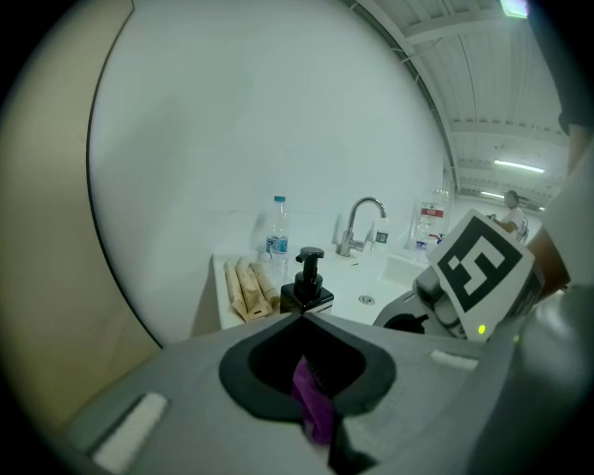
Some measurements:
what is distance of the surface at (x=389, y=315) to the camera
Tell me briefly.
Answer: About 13.7 centimetres.
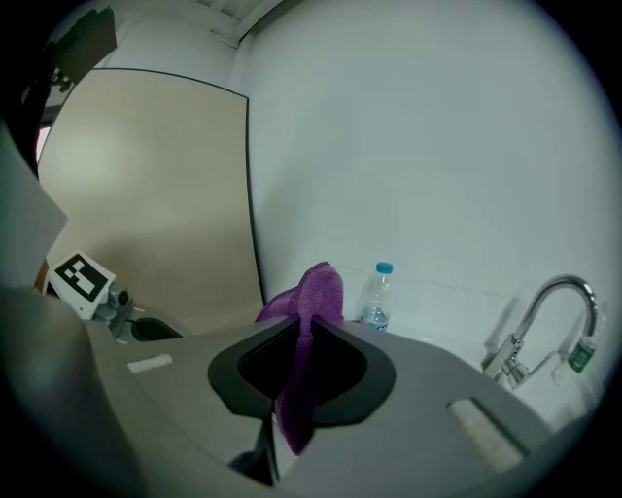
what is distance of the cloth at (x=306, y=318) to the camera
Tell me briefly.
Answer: About 10.6 centimetres.
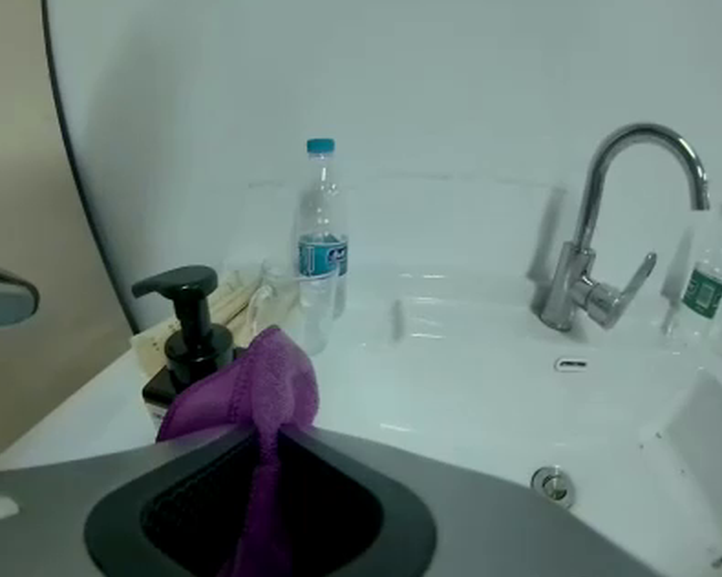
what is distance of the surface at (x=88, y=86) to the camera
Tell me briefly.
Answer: About 29.8 centimetres.
